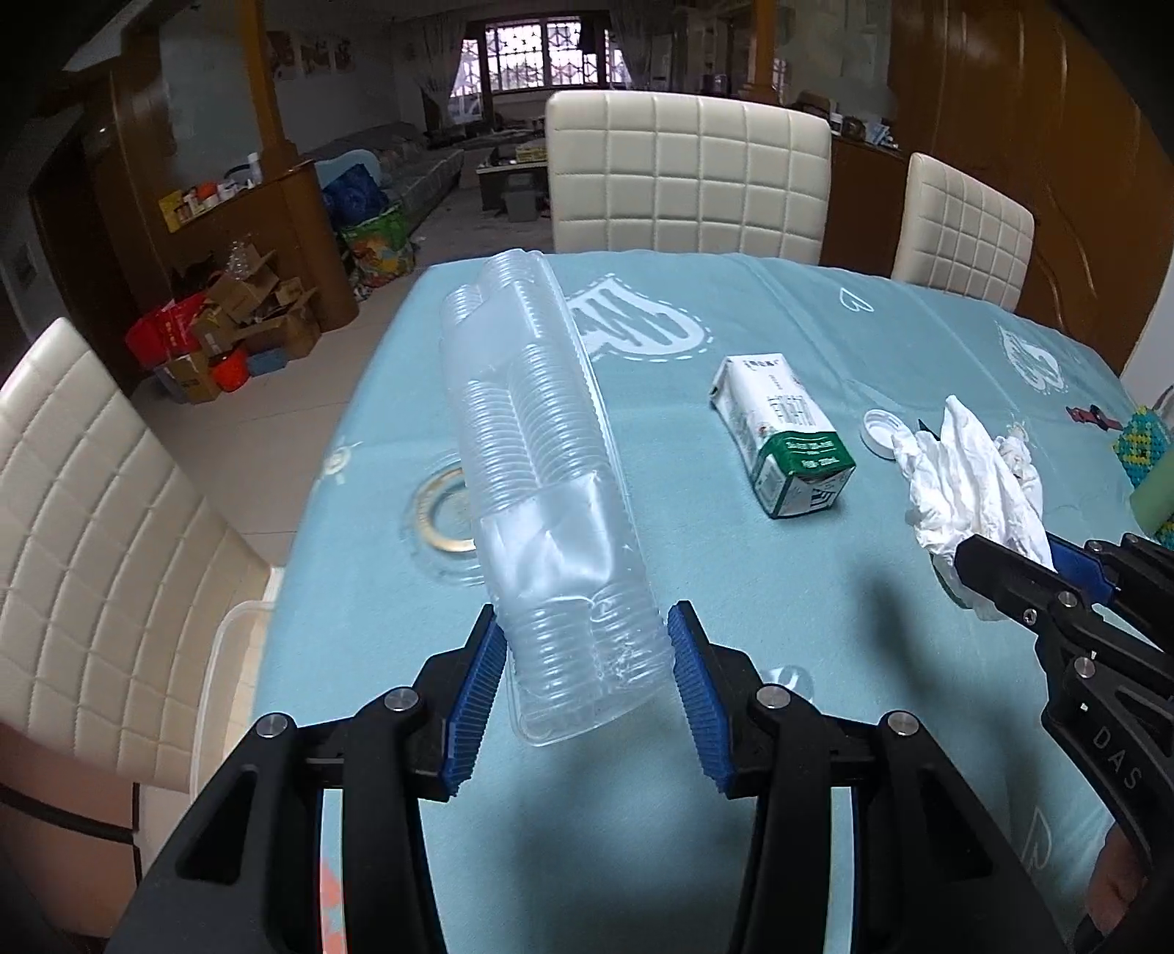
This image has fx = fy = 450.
Q1. The white container at x=569, y=588 less wide than 24 millimeters? Answer yes or no.
A1. No

Q2. What is the direct line distance between the white lid at x=878, y=425 and the white container at x=569, y=588? (in millimeters) Just the number.
A2. 276

Q3. How far is the white container at x=569, y=588 from where the picture was taken? (in millimeters) Just the number.
A3. 109

